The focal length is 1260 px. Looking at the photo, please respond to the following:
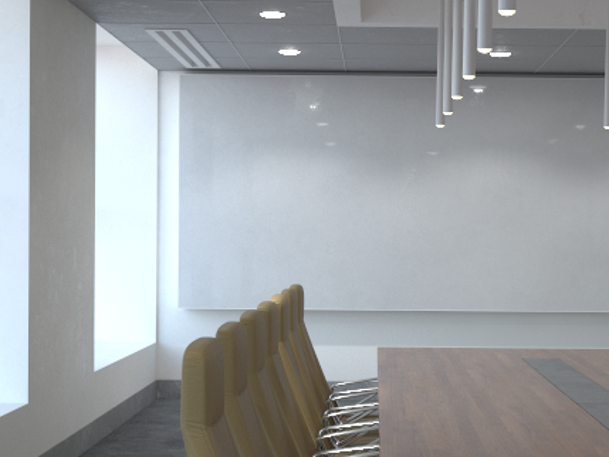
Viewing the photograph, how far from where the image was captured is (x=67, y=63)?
379 inches

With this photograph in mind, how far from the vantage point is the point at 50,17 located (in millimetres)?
9127

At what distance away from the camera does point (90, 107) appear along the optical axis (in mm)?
10388

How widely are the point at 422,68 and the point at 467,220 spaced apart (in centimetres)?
166

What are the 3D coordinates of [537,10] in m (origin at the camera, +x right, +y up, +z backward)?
(1.90, 1.77, -10.20)

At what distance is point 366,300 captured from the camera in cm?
1324

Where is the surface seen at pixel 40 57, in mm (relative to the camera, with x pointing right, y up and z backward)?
(-1817, 1180, -8864)

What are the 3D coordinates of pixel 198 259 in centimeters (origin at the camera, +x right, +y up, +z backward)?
(-111, -32, -1335)

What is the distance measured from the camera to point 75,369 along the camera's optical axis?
32.6 ft

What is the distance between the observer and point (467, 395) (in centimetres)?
672

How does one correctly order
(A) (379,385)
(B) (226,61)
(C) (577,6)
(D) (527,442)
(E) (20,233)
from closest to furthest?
(D) (527,442) → (A) (379,385) → (E) (20,233) → (C) (577,6) → (B) (226,61)

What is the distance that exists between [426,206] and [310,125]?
58.7 inches

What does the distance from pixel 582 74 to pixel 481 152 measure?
1387 millimetres

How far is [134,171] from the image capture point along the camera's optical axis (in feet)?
44.5

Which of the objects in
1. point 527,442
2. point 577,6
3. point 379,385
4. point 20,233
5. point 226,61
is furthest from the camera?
point 226,61

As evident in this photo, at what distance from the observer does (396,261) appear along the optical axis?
13.2 meters

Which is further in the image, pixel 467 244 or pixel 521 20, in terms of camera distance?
pixel 467 244

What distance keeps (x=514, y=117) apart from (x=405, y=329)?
2.54m

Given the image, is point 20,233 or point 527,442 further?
point 20,233

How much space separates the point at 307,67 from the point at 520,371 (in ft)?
19.5

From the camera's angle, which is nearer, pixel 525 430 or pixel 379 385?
pixel 525 430

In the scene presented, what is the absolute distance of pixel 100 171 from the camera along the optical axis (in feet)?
44.6

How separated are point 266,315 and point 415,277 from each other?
706 cm
